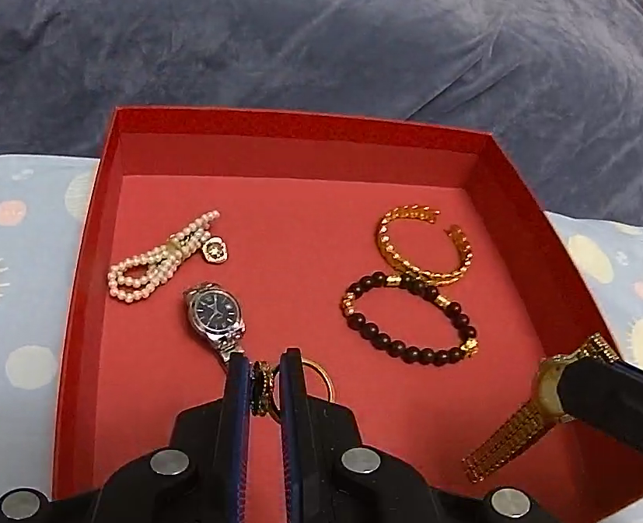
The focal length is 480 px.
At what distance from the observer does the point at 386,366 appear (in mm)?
230

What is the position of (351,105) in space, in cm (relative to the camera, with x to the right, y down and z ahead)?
(4.7, -23.0, 69.1)

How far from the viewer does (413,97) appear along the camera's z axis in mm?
701

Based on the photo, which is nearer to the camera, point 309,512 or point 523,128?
point 309,512

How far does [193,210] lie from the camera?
0.265 m

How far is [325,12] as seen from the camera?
0.616 meters

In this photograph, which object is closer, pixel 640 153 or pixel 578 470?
pixel 578 470

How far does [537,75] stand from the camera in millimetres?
724

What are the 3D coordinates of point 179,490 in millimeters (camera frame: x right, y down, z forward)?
(-23, 38, 71)

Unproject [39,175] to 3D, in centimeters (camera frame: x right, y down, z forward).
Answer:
(-17.2, -5.3, 25.7)

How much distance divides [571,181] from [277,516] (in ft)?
2.833

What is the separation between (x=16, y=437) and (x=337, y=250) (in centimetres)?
19.0

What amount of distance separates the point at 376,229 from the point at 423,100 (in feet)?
1.615

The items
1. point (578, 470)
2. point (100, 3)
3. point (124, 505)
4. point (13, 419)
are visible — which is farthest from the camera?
point (100, 3)

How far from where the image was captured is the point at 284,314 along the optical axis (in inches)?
9.27

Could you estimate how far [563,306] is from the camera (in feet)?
0.792

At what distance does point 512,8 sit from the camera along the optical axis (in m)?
0.757

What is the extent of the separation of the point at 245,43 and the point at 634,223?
0.882 metres

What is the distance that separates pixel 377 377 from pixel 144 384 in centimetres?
10.7

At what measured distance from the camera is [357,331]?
240mm

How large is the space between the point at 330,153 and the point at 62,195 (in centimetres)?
16.4

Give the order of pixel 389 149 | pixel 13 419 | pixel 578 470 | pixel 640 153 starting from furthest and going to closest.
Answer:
pixel 640 153 → pixel 389 149 → pixel 578 470 → pixel 13 419

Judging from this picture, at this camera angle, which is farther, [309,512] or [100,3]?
[100,3]
